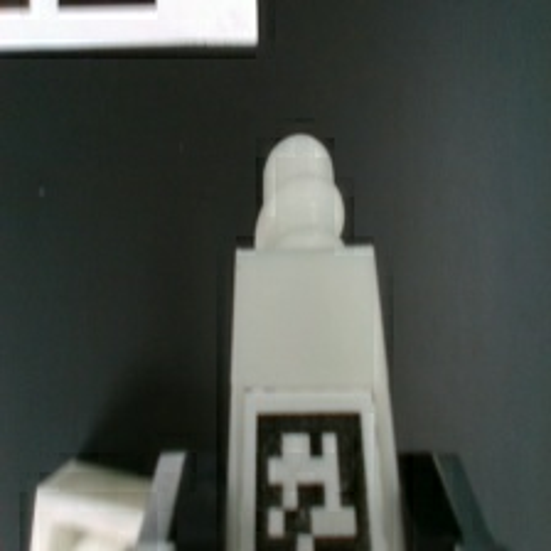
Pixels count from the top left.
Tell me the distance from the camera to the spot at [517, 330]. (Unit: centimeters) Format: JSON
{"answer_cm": 20}

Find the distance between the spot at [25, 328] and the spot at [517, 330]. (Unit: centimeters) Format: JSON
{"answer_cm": 24}

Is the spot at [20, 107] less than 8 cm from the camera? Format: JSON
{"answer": false}

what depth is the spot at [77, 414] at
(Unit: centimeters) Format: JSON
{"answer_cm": 18}

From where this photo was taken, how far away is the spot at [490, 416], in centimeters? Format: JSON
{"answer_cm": 19}

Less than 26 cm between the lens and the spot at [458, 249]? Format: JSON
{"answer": true}

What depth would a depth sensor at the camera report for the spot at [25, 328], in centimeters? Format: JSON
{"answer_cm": 18}

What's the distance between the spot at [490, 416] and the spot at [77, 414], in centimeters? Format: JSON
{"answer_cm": 20}

